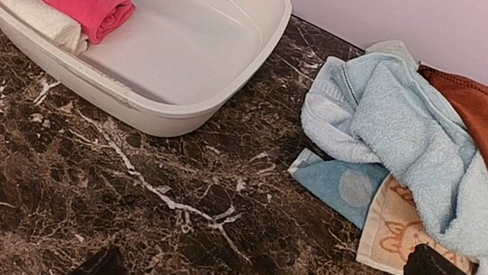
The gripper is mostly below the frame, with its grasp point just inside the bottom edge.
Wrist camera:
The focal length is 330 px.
(1) Identify whether the pink towel at 99,11 is left or right of the gripper in the image. Answer in a sentence.
Solution: With respect to the fingers, the pink towel at 99,11 is located on the left.
(2) After going 90mm forward, am I still short of the light blue towel at 346,187?
Solution: yes
(3) Does aligning the hand with the cream-white towel at 21,0 involve moving right?
Solution: no
